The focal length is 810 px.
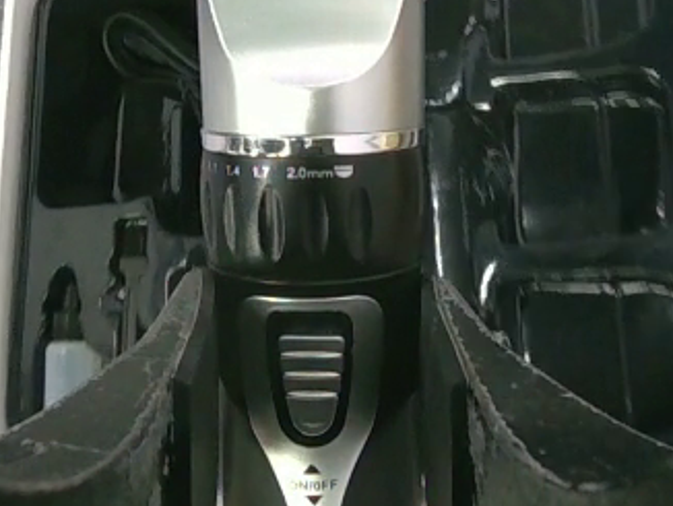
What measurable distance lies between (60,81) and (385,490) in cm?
25.6

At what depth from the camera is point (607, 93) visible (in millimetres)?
246

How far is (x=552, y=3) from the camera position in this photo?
261mm

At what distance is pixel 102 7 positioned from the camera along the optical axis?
0.338 metres

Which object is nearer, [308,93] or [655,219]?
[308,93]

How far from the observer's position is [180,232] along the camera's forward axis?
30.0 centimetres

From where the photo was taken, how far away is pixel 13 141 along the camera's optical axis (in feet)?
1.070

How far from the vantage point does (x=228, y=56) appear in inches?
4.88

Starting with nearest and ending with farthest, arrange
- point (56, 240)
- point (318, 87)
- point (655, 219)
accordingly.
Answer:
point (318, 87) → point (655, 219) → point (56, 240)

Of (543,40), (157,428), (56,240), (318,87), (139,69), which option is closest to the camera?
(157,428)

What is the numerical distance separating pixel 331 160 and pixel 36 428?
5.9 cm

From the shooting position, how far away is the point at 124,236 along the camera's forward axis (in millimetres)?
307

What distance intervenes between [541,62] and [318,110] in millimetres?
153

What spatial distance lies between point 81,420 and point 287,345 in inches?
1.93

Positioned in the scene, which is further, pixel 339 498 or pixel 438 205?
pixel 438 205

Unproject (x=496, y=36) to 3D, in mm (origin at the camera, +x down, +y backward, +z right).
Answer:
(-73, -265, 53)

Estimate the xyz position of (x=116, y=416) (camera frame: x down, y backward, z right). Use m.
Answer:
(0.017, -0.086, -0.023)

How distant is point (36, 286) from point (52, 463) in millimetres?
267

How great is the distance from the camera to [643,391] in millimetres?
240

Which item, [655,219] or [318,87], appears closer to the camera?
[318,87]

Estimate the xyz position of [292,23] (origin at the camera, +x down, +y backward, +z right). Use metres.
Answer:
(-0.036, -0.123, -0.007)

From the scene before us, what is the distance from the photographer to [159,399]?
0.091 metres

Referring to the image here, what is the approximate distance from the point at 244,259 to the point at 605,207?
0.154 m
